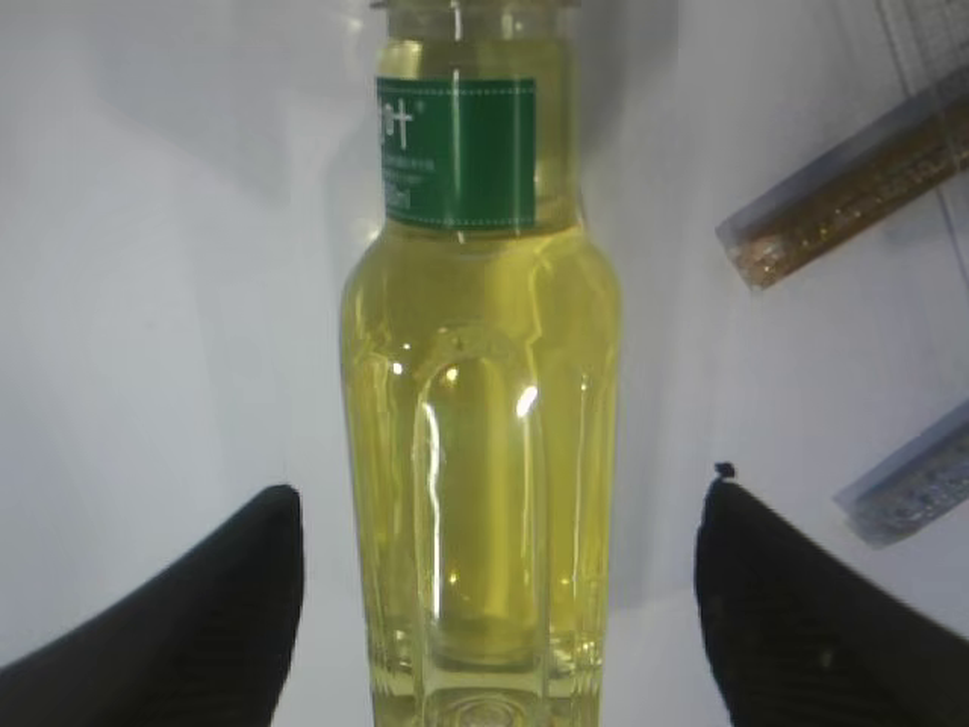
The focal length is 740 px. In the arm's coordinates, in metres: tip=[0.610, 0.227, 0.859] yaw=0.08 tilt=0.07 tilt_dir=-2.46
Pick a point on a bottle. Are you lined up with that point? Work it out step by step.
Bottle: at (479, 355)
Where the gripper would land: (508, 430)
Error right in the image ≈ -0.006 m
Error up in the image ≈ 0.016 m
Image right, in the arm's axes = (cos(yaw), sin(yaw)) = (cos(0.08), sin(0.08)) = (0.997, 0.080)
Image up, in the arm's axes = (-sin(yaw), cos(yaw)) = (-0.080, 0.997)
Move = error right × image right + error up × image up = -0.006 × (0.997, 0.080) + 0.016 × (-0.080, 0.997) = (-0.007, 0.015) m
Target = tip + move = (0.610, 0.227) + (-0.007, 0.015) = (0.603, 0.242) m
Distance to move = √((-0.007)² + 0.015²) = 0.017 m
Lined up (within 0.02 m)? 0.017 < 0.02, so yes
